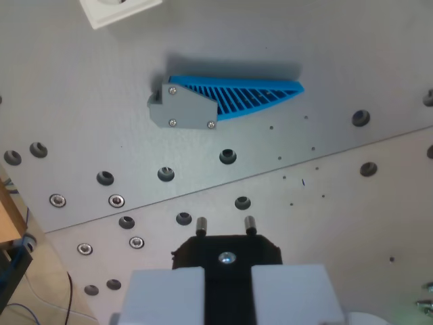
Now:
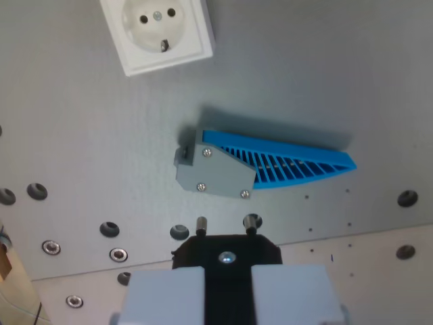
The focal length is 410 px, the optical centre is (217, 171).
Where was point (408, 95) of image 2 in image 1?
[343, 21]
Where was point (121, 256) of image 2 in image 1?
[119, 201]
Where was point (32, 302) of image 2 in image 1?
[63, 296]
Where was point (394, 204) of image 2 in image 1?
[349, 124]
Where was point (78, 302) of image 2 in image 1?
[88, 249]
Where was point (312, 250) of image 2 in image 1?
[284, 177]
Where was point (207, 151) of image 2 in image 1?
[172, 89]
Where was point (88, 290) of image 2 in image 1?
[95, 237]
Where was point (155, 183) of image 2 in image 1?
[137, 131]
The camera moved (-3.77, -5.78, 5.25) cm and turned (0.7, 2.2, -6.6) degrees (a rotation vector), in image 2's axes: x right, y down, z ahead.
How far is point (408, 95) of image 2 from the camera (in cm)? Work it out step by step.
Match in image 1: (343, 21)
Lens distortion: small
Without the rotation = (343, 21) rotated by (-0.7, -2.2, 6.6) degrees = (341, 43)
Disparity in x = 341 − 408 = -67 px
Pixels from centre = 341 − 217 = 124 px
Depth = (focal length × move right − pixels from centre × move ahead) ÷ disparity = (410 × (-3.77) − 124 × 5.25) ÷ (-67) = (-1545.7 − 651) ÷ (-67) = -2196.7 ÷ (-67) = 32.8 cm
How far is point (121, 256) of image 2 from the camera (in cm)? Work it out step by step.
Match in image 1: (119, 201)
Lens distortion: small
Without the rotation = (119, 201) rotated by (-0.7, -2.2, 6.6) degrees = (99, 194)
Disparity in y = 194 − 256 = -62 px
Pixels from centre = 194 − 171 = 23 px
Depth = (focal length × move down − pixels from centre × move ahead) ÷ disparity = (410 × (-5.78) − 23 × 5.25) ÷ (-62) = (-2369.8 − 120.75) ÷ (-62) = -2490.55 ÷ (-62) = 40.2 cm
